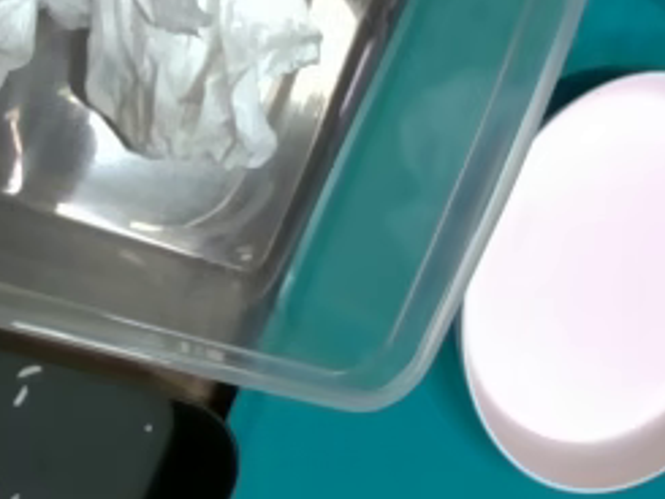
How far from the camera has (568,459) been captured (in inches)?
15.56

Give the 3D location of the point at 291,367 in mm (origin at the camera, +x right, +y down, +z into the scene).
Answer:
(-10, 30, 232)

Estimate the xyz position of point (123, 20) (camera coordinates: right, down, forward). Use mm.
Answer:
(-58, -64, 252)

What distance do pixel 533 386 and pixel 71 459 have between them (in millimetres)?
193

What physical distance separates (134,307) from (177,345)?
9.0cm

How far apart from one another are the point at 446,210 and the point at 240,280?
0.338 ft

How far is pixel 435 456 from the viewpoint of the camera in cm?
37.3

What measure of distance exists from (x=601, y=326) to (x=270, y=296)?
6.43 inches

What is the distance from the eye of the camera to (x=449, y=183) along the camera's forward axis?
0.248 meters

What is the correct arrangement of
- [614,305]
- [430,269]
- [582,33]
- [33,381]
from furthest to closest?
[614,305] → [582,33] → [33,381] → [430,269]

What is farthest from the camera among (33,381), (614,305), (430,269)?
(614,305)

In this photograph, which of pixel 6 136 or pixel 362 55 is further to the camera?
pixel 362 55

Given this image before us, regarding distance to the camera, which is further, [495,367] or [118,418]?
[495,367]

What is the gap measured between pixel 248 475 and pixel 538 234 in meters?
0.153

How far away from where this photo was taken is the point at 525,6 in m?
0.240

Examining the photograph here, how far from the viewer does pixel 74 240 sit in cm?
29.4

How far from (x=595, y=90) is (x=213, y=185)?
158 millimetres

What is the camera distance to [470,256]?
0.233 meters

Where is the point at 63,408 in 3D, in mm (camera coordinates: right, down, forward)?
(-89, 53, 306)

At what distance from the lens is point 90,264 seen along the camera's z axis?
0.298m

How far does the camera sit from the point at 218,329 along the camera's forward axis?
319mm

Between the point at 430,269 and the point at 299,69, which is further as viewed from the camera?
the point at 299,69

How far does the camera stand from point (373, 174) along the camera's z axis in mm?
315
